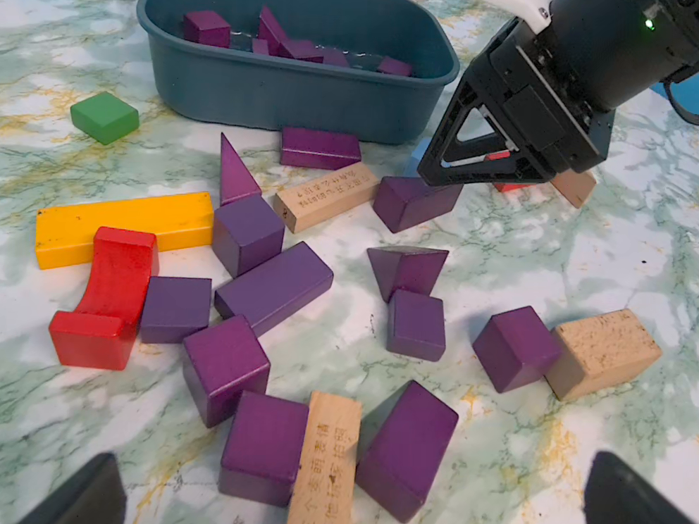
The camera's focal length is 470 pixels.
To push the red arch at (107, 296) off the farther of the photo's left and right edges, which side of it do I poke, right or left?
left

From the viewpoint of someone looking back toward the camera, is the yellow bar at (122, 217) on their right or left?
right

